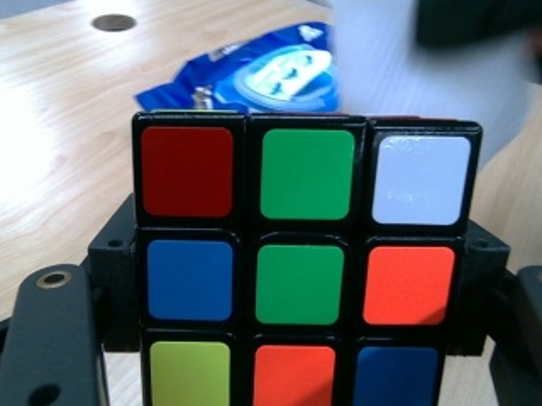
How far do you reckon the spot at [102, 205] is from the cube at [300, 273]? A rough figure will do. 0.19 m
between the spot at [58, 38] and the cube at [300, 273] which is further from camera The spot at [58, 38]
What's the camera's distance to the spot at [178, 293]? A rough figure will do. 0.07 m
Of the spot at [288, 188] and the spot at [102, 205], which has the smaller depth? The spot at [288, 188]
